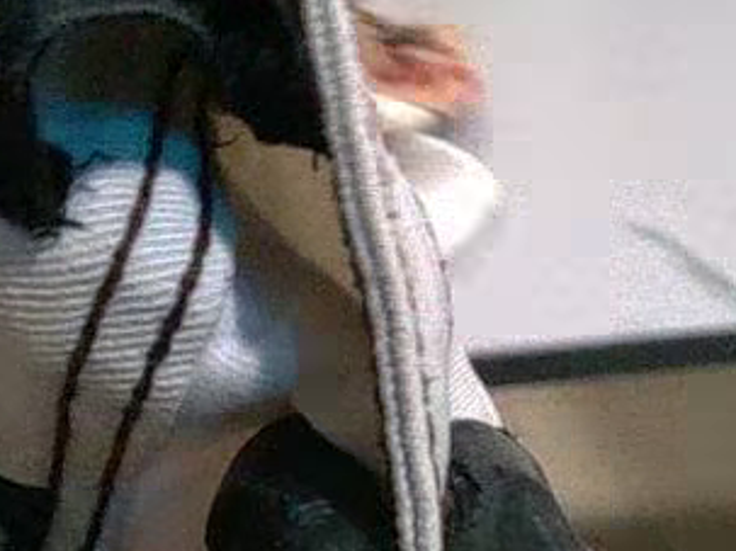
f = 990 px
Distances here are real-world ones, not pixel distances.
Distance from point (253, 299) to point (365, 222)? Roughly is fine. approximately 2 centimeters
Point (440, 88) is further than point (253, 299) by how much? Roughly is fine. approximately 39 centimeters
how far apart point (397, 416) and point (98, 409)
Roughly is fine. approximately 3 centimeters
How far is point (375, 510) from me, looking through this camera? Roughly is fine. approximately 7 centimeters
From where this photo was taken, how far away is point (98, 409)? Roughly is fine. approximately 8 centimeters
What is the depth value of point (365, 222)? Roughly is fine. approximately 7 centimeters
